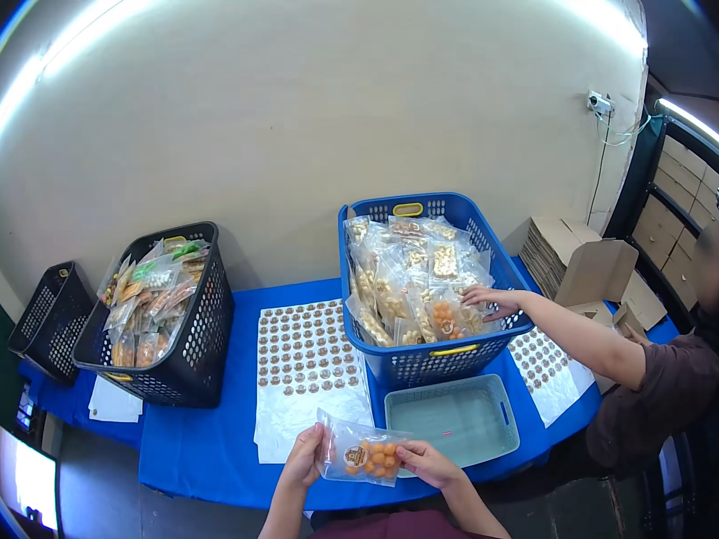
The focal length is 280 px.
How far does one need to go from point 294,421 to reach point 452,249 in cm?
66.1

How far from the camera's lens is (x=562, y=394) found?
0.644m

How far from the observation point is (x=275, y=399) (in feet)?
2.325

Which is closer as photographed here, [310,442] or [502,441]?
[310,442]

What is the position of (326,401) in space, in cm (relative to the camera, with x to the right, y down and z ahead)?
(-9.2, 37.0, 70.7)

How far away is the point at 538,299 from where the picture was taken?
466 mm

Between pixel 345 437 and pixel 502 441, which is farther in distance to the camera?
pixel 502 441

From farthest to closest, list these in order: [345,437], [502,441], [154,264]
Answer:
1. [154,264]
2. [502,441]
3. [345,437]

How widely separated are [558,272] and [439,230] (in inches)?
21.73

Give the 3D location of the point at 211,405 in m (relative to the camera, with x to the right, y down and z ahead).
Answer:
(-0.438, 0.400, 0.657)

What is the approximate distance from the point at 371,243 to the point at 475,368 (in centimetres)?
46.4

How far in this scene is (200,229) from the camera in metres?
0.837

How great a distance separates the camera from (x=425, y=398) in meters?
0.678

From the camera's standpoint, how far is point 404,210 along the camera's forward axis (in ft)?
2.922

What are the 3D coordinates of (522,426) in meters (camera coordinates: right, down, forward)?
(0.419, 0.402, 0.531)

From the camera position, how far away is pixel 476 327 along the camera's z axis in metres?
0.651

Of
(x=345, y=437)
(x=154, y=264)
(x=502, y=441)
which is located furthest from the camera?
(x=154, y=264)

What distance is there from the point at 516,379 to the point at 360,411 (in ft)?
1.581

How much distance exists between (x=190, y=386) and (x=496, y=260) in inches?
35.13

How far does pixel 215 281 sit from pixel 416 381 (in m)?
0.644

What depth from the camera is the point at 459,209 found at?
870 millimetres

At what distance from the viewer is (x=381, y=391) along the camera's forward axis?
723 mm
